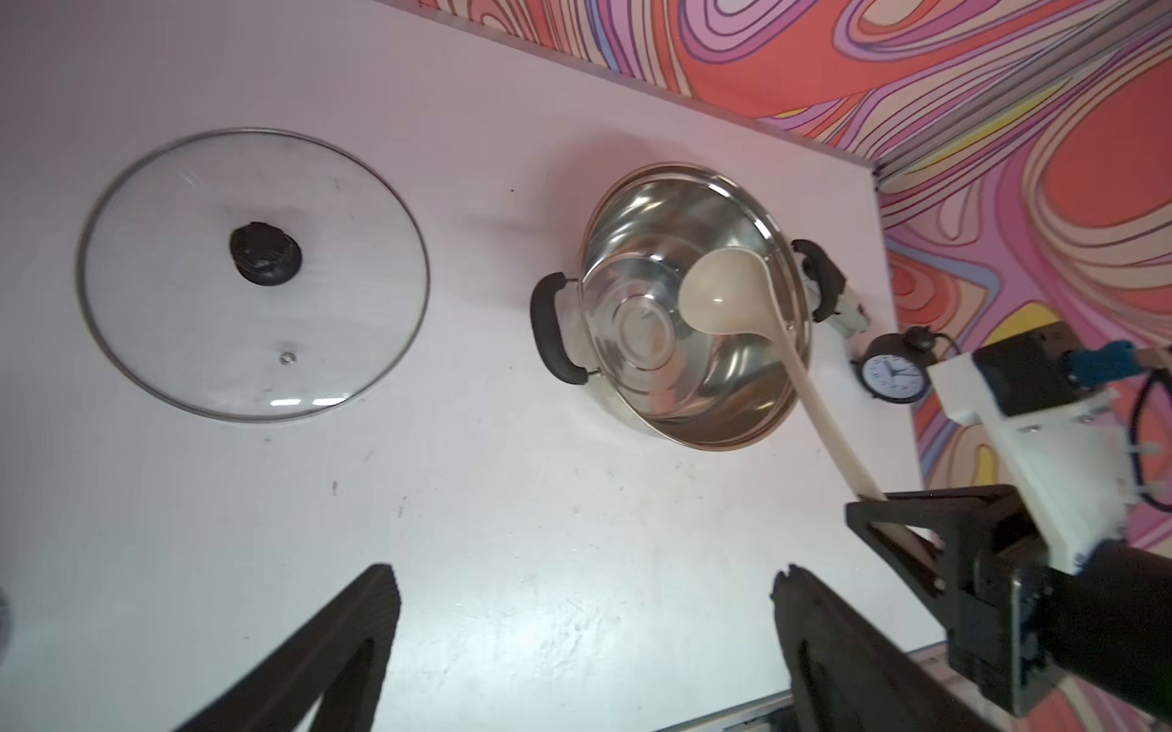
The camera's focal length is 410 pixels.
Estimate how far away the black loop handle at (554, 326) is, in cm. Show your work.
Physical size: about 8.0 cm
Edge pixels: (544, 276), (567, 383)
Apparent size = sqrt((567 - 544)^2 + (383 - 276)^2) = 109 px
Depth = focal length * physical size / apparent size = 410 * 8.0 / 109 = 30.1 cm
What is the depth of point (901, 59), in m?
0.58
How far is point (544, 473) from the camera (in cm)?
41.5
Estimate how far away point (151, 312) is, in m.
0.32
